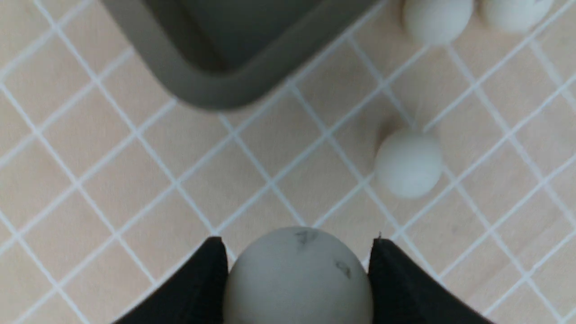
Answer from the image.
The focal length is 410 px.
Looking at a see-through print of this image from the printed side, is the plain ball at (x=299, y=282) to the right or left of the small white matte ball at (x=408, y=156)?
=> left
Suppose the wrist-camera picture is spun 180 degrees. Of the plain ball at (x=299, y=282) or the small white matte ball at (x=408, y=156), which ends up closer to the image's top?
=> the plain ball
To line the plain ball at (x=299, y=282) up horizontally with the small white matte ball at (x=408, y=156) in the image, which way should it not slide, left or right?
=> left
